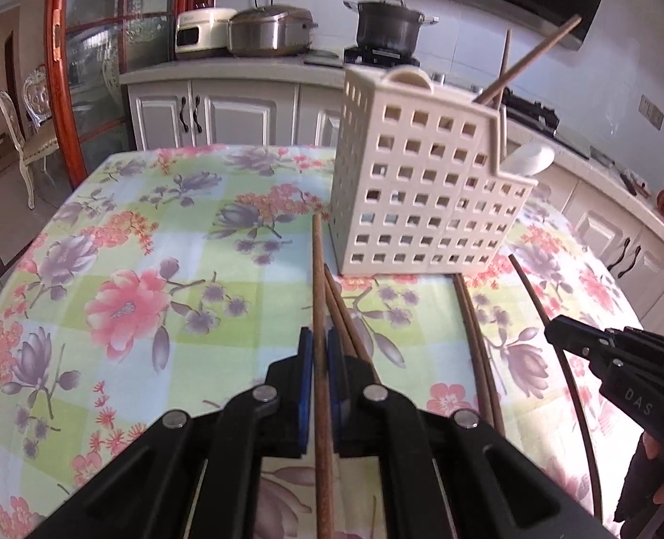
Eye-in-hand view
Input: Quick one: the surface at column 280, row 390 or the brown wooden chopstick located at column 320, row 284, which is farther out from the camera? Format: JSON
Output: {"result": "brown wooden chopstick located at column 320, row 284"}
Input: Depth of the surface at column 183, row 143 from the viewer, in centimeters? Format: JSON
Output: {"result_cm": 87}
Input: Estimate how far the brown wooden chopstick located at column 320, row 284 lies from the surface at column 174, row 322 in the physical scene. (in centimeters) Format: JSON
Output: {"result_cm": 11}
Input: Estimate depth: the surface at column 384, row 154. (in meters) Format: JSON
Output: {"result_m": 0.16}
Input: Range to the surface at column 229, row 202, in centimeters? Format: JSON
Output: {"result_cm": 29}
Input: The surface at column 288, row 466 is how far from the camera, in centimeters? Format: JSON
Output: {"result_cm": 13}
